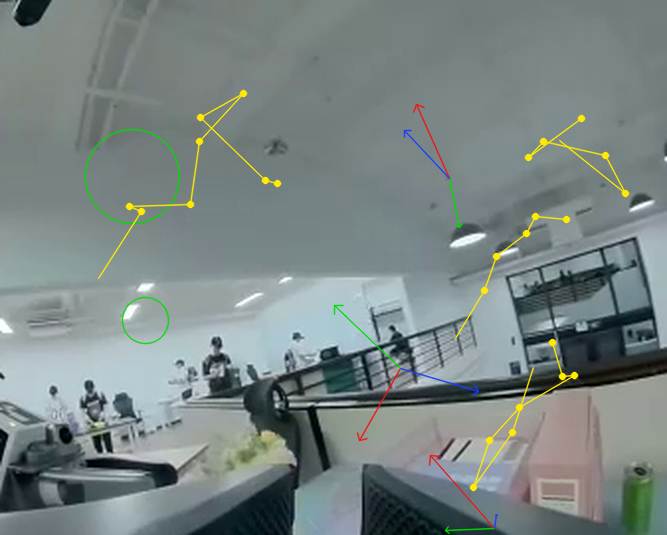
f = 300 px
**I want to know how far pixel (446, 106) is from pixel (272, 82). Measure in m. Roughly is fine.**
1.9 m

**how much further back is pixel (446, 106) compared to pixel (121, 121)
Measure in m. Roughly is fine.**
0.9 m

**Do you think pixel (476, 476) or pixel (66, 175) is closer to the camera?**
Pixel (476, 476)

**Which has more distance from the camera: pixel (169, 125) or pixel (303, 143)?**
Pixel (303, 143)

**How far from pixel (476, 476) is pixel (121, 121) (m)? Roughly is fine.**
3.4 m

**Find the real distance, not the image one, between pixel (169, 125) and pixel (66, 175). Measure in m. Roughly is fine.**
1.0 m

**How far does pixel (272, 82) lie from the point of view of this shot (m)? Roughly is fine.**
2.6 m

